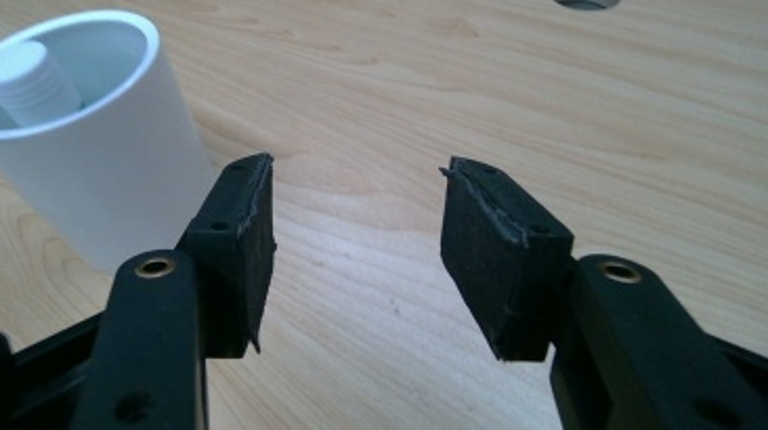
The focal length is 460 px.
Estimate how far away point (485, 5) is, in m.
0.354
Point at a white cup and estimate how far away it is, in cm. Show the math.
Pixel: (105, 166)
Opposite edges: (25, 200), (165, 58)
Apparent size = sqrt((165 - 25)^2 + (200 - 58)^2) = 199 px
Real size ≈ 8.1 cm
Depth = focal length * real size / apparent size = 460 * 8.1 / 199 = 18.7 cm
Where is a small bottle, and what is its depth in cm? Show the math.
Pixel: (22, 76)
Opposite edges: (2, 107), (57, 65)
Apparent size = sqrt((57 - 2)^2 + (107 - 65)^2) = 69 px
Real size ≈ 2.5 cm
Depth = focal length * real size / apparent size = 460 * 2.5 / 69 = 16.7 cm
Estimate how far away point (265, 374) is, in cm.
18.5
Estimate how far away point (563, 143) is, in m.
0.249
